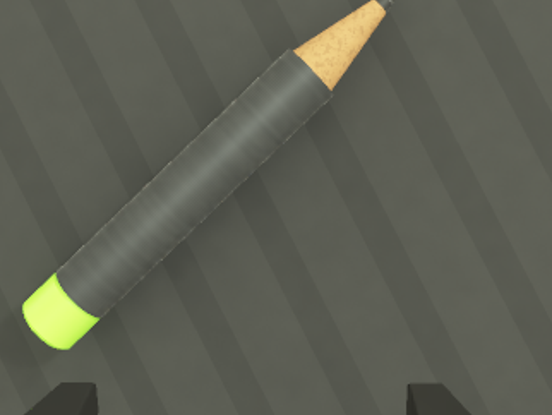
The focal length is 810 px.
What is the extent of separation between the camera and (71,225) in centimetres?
20.7

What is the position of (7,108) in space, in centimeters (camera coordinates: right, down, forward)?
(-6.8, -2.5, 20.6)

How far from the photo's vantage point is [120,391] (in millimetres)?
208

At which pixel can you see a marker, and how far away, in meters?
(199, 179), 0.189 meters

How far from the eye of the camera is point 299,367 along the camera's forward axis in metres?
0.21

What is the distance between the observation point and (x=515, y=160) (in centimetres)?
20.0

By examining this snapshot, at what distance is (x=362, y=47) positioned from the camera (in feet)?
0.66

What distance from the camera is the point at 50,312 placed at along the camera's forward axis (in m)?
0.19

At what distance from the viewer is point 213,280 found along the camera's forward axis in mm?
206

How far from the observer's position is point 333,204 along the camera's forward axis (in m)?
0.20
